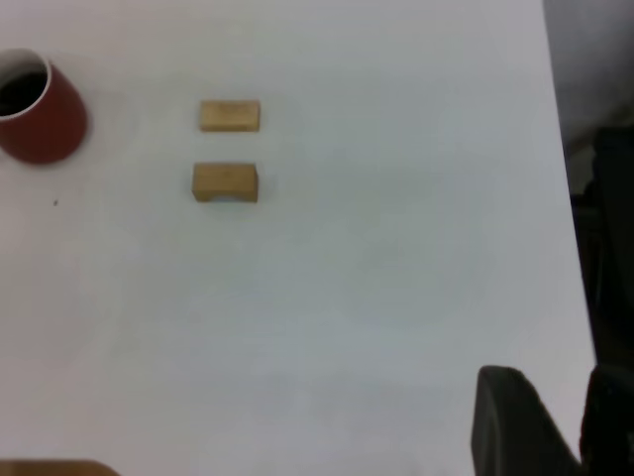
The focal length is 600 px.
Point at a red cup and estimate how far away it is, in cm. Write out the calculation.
Position in the image: (43, 109)
Edge pixels: (44, 58), (44, 163)
Apparent size = 163 - 58 = 105 px
Physical size ≈ 10.1 cm
Distance = focal length * physical size / apparent size = 600 * 10.1 / 105 = 57.7 cm
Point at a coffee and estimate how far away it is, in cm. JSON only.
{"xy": [23, 89], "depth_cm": 61.0}
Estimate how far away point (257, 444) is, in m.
0.523
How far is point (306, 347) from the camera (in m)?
0.553
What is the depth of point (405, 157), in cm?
62.3
